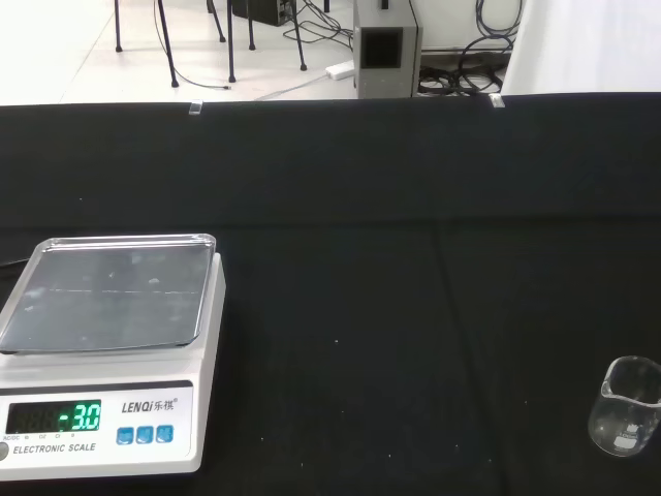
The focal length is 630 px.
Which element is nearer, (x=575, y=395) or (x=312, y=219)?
(x=575, y=395)

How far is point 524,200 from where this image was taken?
84.1cm

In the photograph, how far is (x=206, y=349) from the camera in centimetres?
57.7

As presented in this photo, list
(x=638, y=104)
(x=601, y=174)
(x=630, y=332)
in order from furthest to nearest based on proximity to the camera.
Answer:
(x=638, y=104), (x=601, y=174), (x=630, y=332)

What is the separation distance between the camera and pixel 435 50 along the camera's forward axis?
2797 millimetres

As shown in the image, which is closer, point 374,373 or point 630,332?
point 374,373

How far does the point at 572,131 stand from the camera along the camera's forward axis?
0.983 metres

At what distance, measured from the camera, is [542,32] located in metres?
1.710

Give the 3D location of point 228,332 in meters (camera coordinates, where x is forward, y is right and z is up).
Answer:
(0.661, -0.110, -0.087)

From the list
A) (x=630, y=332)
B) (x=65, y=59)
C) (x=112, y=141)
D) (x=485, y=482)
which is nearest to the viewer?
(x=485, y=482)

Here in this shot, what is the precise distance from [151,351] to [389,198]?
40.3cm

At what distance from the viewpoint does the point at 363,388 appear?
1.992ft

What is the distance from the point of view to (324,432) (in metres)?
0.570

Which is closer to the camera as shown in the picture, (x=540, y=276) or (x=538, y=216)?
(x=540, y=276)

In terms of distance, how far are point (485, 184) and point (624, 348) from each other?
1.002 feet

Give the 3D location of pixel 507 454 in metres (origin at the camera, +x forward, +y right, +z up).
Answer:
(0.555, 0.152, -0.179)

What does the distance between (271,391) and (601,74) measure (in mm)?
1290

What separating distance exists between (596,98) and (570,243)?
408 millimetres

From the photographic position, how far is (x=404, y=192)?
0.854 metres

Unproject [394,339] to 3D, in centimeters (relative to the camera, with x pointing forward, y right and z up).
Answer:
(65.4, 6.3, -9.4)

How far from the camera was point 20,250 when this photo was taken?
0.757 m

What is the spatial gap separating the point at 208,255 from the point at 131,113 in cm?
47.2

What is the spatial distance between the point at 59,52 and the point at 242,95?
3.187 ft
